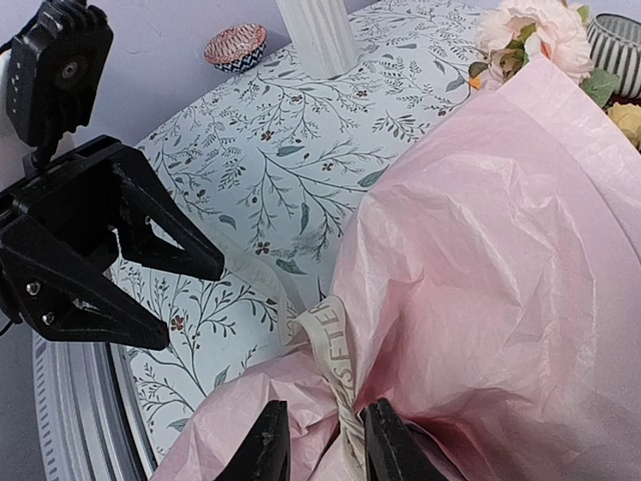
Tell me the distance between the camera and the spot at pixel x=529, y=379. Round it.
approximately 10 cm
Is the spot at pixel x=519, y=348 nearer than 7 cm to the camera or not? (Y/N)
N
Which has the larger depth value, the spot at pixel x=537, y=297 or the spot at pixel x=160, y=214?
the spot at pixel x=160, y=214
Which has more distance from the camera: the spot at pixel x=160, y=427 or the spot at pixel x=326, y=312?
the spot at pixel x=160, y=427
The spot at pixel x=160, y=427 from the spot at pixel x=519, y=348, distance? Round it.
approximately 26 cm
